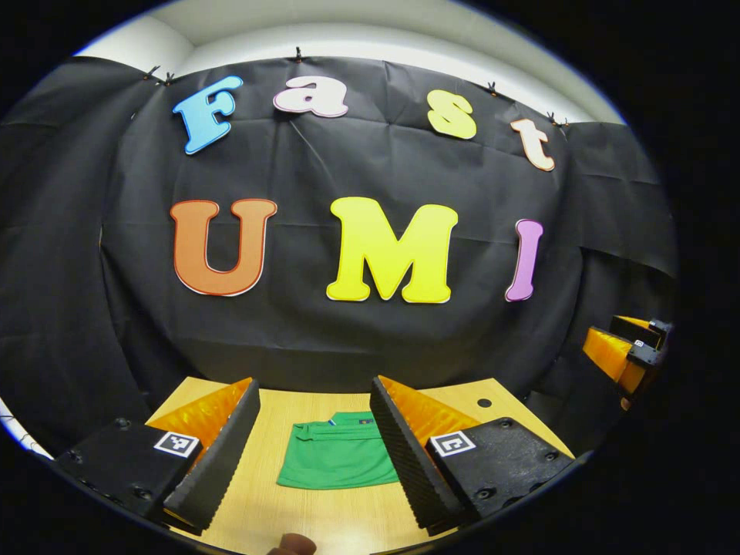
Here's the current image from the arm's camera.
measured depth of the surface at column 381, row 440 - 46.7cm
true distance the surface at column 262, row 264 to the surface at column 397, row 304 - 36.2cm
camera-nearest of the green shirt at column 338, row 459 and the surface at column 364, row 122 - The green shirt at column 338, row 459
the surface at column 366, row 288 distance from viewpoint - 61.6cm
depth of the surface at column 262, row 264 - 56.8cm
